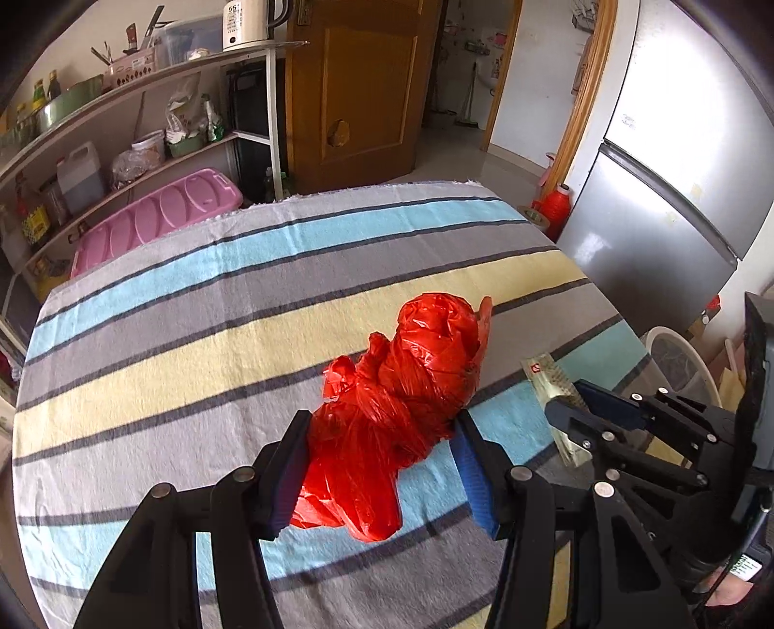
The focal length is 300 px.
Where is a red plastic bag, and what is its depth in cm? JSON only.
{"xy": [391, 405], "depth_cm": 9.7}
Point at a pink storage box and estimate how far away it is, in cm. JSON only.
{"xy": [202, 195], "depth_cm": 63.9}
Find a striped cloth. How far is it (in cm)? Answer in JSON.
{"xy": [178, 357], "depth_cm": 16.0}
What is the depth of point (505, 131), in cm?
186.6
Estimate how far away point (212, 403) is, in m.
0.146
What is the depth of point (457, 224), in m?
0.277
